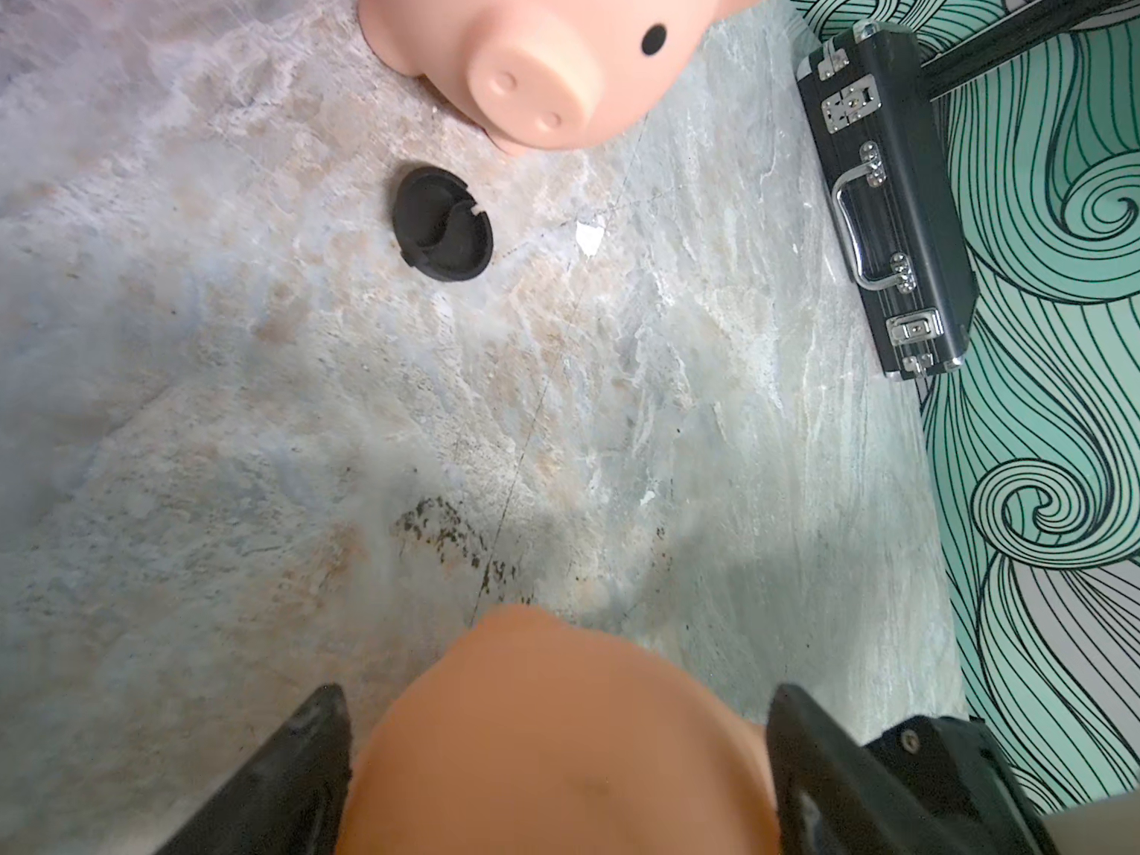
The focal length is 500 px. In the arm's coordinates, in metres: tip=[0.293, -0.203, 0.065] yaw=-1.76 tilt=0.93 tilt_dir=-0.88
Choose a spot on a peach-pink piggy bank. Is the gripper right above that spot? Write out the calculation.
Peach-pink piggy bank: pixel (554, 48)
Going straight down, the gripper lands at: (408, 646)
Offset right in the image: about 0.004 m
Offset up in the image: about 0.143 m
Image right, in the arm's axes = (cos(yaw), sin(yaw)) = (cos(-1.76), sin(-1.76)) = (-0.188, -0.982)
Image up, in the arm's axes = (-sin(yaw), cos(yaw)) = (0.982, -0.188)
Move = offset right * image right + offset up * image up = 0.004 * (-0.188, -0.982) + 0.143 * (0.982, -0.188) = (0.140, -0.031) m
New position = tip + move = (0.293, -0.203) + (0.140, -0.031) = (0.433, -0.234) m
Distance to move = sqrt(0.140^2 + (-0.031)^2) = 0.143 m
Lined up (within 0.02 m)? 0.143 >= 0.02, so no
